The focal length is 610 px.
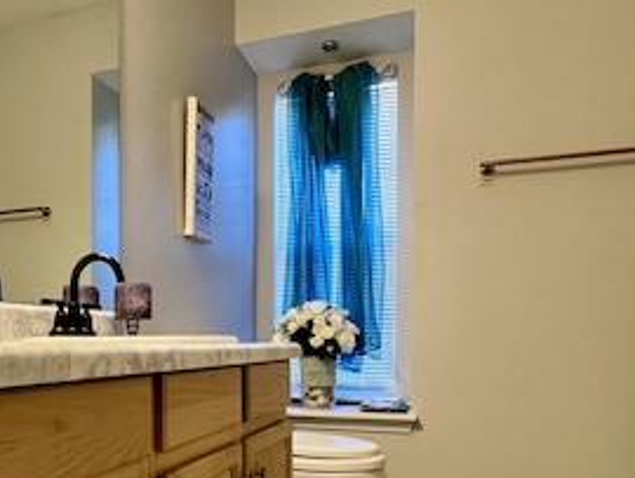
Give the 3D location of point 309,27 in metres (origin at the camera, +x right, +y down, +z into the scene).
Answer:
(-0.07, -0.84, 2.78)

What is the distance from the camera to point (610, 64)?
8.19 feet

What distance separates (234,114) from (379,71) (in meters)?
0.70

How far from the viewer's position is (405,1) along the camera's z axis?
2704 millimetres

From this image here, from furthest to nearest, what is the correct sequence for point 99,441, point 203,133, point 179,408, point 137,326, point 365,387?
1. point 365,387
2. point 203,133
3. point 137,326
4. point 179,408
5. point 99,441

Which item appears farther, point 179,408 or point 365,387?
point 365,387

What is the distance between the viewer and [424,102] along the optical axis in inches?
103

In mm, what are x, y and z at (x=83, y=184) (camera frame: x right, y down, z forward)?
(-639, -141, 1634)

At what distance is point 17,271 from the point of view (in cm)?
140

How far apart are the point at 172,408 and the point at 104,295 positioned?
2.84 ft

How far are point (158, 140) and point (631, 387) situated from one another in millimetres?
1841

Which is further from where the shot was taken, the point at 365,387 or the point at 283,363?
the point at 365,387

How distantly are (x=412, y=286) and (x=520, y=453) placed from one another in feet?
2.45

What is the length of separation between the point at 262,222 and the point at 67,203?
1479mm

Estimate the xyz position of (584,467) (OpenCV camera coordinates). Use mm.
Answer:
(945, 838, 2268)

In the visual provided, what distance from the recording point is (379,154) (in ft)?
9.76

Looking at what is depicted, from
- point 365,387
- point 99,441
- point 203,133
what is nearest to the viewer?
point 99,441

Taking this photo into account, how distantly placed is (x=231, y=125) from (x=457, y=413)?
1506 mm

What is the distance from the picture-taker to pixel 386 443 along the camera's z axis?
8.01 ft

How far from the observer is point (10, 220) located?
4.61ft

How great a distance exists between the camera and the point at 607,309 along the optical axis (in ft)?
7.71

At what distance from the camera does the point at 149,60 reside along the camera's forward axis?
2.05m

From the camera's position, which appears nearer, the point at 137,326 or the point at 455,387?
the point at 137,326
